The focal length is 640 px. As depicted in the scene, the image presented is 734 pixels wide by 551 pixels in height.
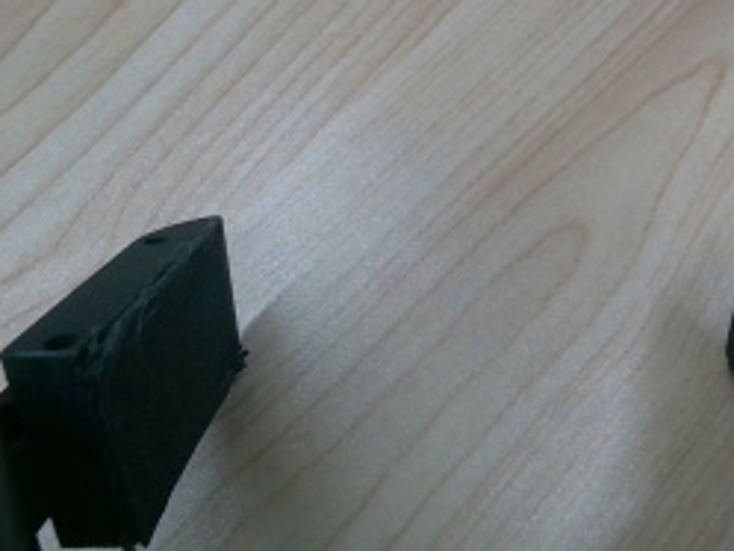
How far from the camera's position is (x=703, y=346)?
0.106m

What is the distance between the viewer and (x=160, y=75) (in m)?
0.138

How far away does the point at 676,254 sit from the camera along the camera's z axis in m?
0.112

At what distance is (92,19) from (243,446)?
9.9 cm

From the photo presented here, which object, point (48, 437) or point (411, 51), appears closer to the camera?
point (48, 437)

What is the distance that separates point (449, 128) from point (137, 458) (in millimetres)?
85

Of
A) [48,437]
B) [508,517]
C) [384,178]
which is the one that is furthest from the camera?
[384,178]

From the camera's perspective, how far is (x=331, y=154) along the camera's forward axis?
0.127 meters

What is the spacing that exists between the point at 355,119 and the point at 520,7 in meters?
0.046

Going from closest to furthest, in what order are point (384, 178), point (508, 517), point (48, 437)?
point (48, 437) → point (508, 517) → point (384, 178)

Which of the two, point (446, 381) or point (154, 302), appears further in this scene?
point (446, 381)

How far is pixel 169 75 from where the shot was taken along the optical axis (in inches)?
5.43

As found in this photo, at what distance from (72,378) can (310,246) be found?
0.059 metres

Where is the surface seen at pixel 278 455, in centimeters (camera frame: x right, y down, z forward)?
(-1.4, 2.9, 10.6)

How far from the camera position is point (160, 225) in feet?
0.407

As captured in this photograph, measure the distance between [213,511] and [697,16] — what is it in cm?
13.8

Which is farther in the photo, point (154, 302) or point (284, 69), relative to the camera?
point (284, 69)

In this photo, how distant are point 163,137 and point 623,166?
3.57 inches

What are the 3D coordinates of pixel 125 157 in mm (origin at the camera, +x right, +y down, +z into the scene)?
(-46, -23, 131)

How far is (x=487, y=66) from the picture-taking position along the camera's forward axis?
0.434ft

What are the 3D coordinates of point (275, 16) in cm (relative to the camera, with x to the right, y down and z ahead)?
(-1.9, -5.6, 14.2)

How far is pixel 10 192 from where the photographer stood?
0.426 feet

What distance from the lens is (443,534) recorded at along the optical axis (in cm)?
9.8
